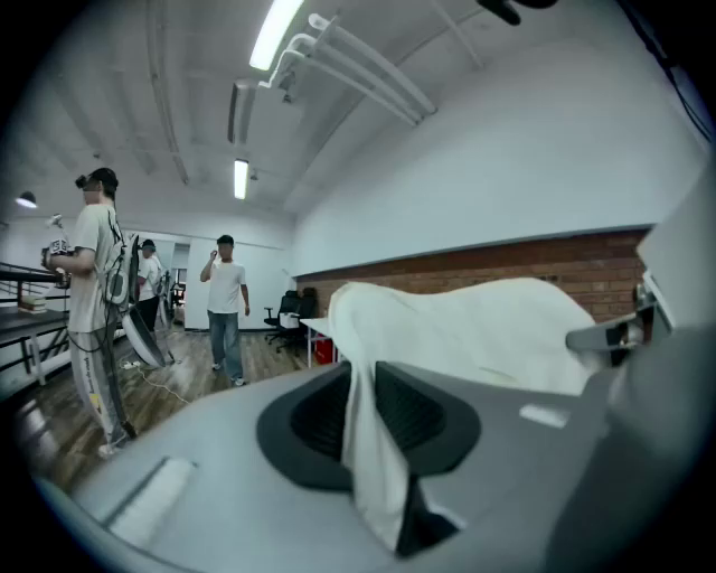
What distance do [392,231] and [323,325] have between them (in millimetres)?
1142

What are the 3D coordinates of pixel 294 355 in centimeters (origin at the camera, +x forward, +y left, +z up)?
(263.7, 109.8, -126.1)

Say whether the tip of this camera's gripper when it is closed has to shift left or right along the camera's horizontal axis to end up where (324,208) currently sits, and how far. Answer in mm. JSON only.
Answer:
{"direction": "left", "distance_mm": 613}

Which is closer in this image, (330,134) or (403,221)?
(403,221)

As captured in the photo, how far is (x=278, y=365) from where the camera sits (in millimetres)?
2234

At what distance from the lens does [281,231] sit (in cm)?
411.3

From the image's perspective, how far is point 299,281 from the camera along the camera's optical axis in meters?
4.05

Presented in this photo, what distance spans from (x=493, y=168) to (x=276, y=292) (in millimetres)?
4547

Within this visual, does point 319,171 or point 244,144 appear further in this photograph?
point 319,171

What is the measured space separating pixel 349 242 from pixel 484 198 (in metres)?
1.53

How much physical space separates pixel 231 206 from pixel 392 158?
391.5 centimetres

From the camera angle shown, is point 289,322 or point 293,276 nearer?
point 289,322

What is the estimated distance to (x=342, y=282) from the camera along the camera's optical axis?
2382 millimetres

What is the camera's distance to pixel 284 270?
13.715 ft

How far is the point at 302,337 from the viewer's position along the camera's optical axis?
123.48 inches

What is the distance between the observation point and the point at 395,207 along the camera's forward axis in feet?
4.93

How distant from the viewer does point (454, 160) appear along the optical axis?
1016 mm

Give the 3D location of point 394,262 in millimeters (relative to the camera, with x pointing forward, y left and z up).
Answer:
(1647, -349, 190)

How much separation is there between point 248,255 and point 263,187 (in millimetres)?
1642

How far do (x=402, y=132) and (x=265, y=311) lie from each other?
14.542ft

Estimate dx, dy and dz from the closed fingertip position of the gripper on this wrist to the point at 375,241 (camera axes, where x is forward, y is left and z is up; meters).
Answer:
(1.596, -0.158, 0.471)

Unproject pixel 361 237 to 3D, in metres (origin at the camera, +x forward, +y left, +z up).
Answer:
(1.896, -0.030, 0.502)

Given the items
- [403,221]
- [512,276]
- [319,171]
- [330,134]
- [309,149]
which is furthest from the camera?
[319,171]

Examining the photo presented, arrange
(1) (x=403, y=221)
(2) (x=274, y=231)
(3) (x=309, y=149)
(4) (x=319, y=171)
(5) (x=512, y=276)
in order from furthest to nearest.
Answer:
(2) (x=274, y=231) → (4) (x=319, y=171) → (3) (x=309, y=149) → (1) (x=403, y=221) → (5) (x=512, y=276)

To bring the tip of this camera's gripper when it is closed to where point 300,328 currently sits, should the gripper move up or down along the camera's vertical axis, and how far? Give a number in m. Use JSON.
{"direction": "down", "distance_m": 0.826}

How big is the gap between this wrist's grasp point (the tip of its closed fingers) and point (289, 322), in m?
2.96

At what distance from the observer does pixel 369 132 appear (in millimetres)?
1803
